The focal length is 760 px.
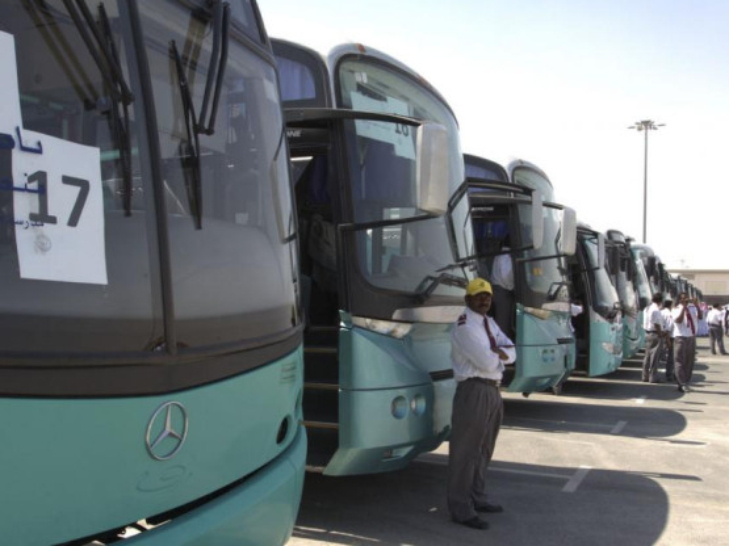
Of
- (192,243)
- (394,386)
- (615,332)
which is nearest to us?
(192,243)

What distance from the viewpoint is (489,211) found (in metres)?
11.0

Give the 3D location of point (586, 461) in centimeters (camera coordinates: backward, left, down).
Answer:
(-806, -237, 201)

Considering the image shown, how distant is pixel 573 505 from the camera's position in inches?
246

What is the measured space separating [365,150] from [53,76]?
3234 millimetres

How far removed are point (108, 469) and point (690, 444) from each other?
8.40m

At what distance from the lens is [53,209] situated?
229cm

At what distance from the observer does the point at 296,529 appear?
5.55m

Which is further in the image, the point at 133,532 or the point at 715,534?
the point at 715,534

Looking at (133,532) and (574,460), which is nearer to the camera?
(133,532)

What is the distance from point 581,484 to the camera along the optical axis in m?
7.01

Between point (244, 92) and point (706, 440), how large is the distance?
26.6 feet

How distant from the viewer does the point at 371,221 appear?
5402mm

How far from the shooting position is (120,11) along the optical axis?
2.64m

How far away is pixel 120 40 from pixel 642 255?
2332 cm

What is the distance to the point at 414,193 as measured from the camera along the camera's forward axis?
565cm

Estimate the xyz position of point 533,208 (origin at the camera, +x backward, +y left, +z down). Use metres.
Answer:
(-6.81, -1.53, -0.59)

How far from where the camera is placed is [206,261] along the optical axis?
9.41ft

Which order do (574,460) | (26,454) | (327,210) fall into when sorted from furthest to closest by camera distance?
(574,460) > (327,210) > (26,454)

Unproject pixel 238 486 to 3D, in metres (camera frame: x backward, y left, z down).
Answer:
(-3.05, 0.51, 0.86)

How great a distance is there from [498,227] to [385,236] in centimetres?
630

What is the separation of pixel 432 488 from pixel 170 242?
4809 mm
